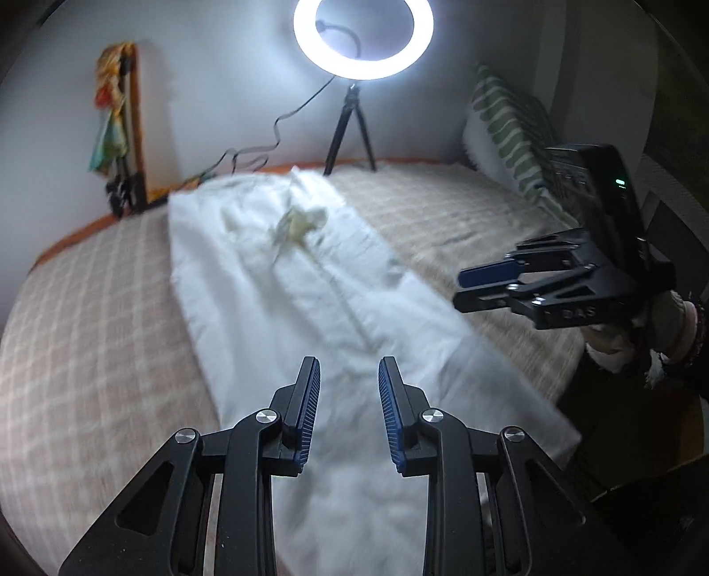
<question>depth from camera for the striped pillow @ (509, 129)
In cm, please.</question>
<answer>The striped pillow @ (509, 129) sits about 63.7 centimeters away.</answer>
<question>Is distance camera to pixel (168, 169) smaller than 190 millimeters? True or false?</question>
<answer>False</answer>
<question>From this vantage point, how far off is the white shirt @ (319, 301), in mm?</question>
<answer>234 millimeters, roughly.</answer>
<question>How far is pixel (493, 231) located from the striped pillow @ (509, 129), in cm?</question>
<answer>About 52.0 centimeters apart.</answer>
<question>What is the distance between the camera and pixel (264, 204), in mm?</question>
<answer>Its depth is about 371 millimeters.</answer>
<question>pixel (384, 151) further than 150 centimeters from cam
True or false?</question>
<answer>False</answer>
